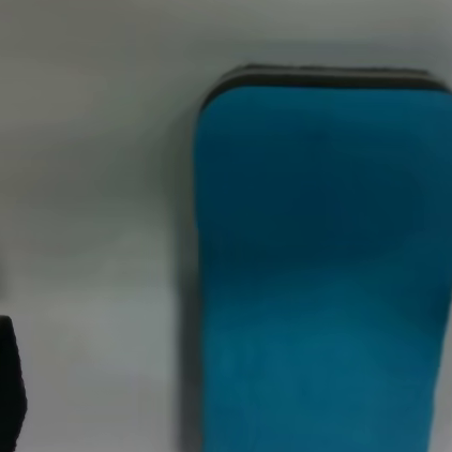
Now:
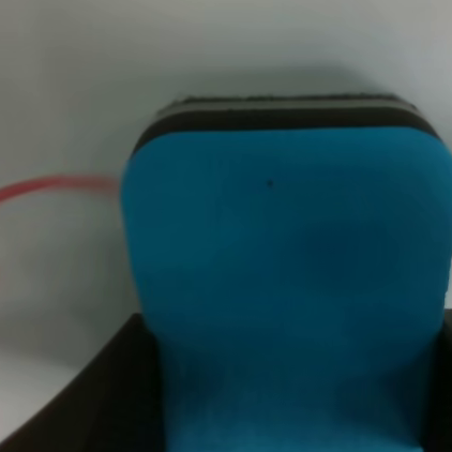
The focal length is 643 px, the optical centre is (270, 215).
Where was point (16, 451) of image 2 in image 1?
on the gripper
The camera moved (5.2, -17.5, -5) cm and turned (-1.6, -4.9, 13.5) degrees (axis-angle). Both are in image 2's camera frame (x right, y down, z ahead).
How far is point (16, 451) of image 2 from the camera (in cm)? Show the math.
Same point in image 1: it moves with the camera, so can't triangulate
Estimated depth: about 9.6 cm
